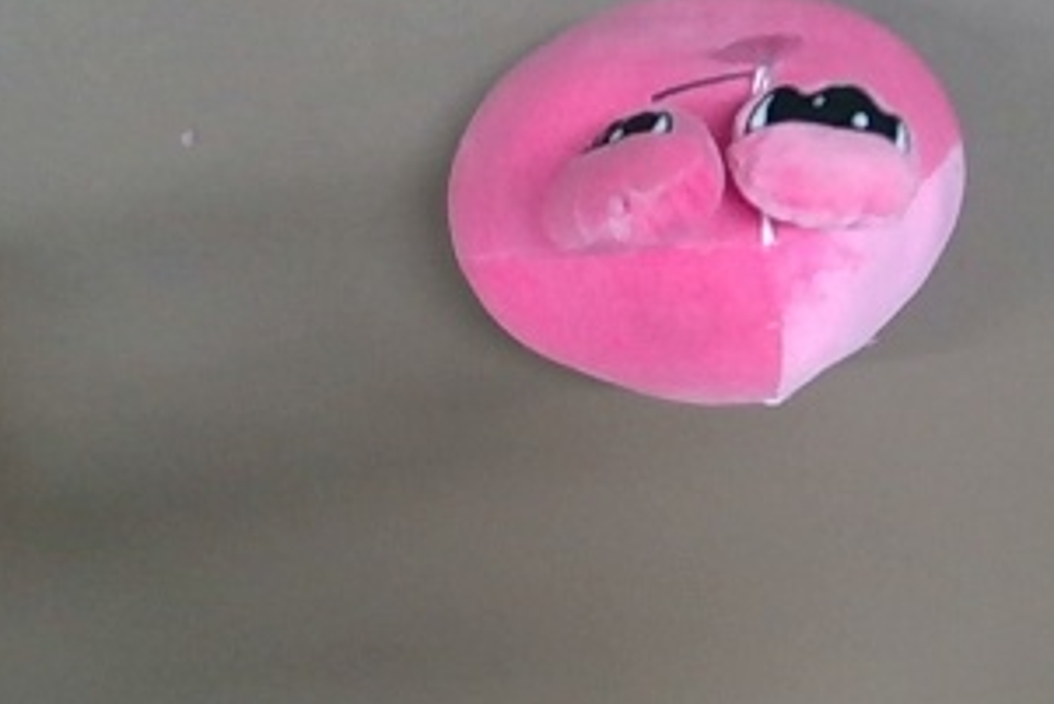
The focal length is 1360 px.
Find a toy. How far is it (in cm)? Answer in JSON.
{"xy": [709, 183], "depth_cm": 38.7}
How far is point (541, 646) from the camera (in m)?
0.626
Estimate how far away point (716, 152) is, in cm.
39.7
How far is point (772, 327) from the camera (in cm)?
44.4
